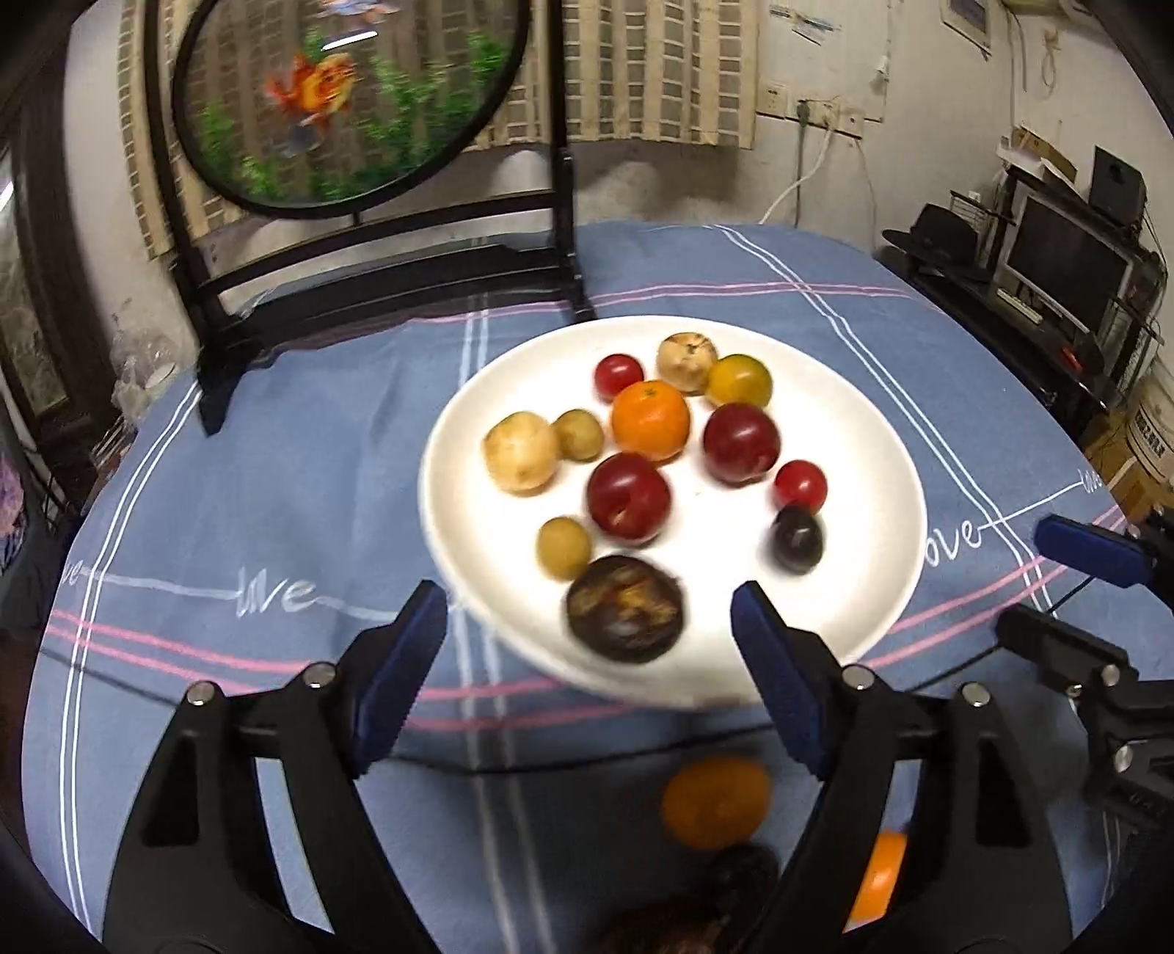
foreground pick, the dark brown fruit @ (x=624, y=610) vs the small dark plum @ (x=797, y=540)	The dark brown fruit
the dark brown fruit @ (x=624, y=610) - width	1.7 inches
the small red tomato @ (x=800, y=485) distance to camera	7.8 inches
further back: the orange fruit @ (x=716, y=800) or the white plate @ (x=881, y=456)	The white plate
